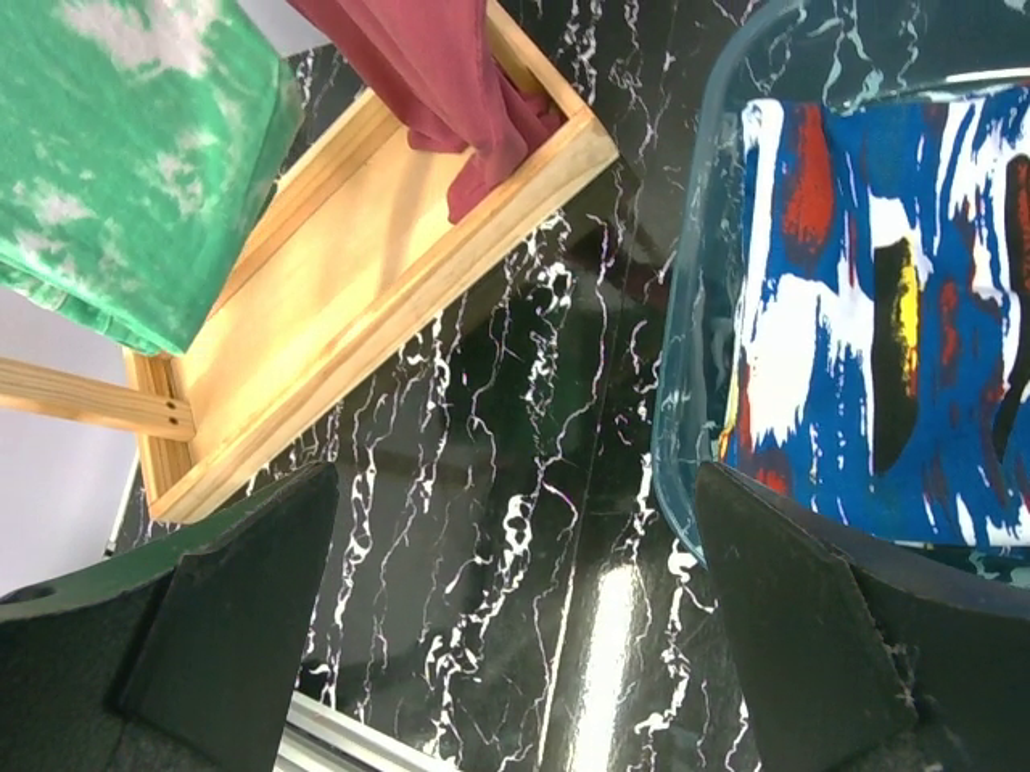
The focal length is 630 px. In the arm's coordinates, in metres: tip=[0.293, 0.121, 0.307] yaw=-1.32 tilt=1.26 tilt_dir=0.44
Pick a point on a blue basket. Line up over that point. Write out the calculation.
Blue basket: pixel (842, 55)
Going straight down, the gripper lands at: (758, 559)
Error right in the image ≈ 0.103 m
Error up in the image ≈ 0.338 m
Image right, in the arm's axes = (cos(yaw), sin(yaw)) = (cos(-1.32), sin(-1.32)) = (0.248, -0.969)
Image up, in the arm's axes = (-sin(yaw), cos(yaw)) = (0.969, 0.248)
Move = error right × image right + error up × image up = 0.103 × (0.248, -0.969) + 0.338 × (0.969, 0.248) = (0.353, -0.016) m
New position = tip + move = (0.293, 0.121) + (0.353, -0.016) = (0.646, 0.105) m
Length of the move = √(0.353² + (-0.016)²) = 0.353 m
Lined up before moving (within 0.02 m)? 0.353 ≥ 0.02, so no
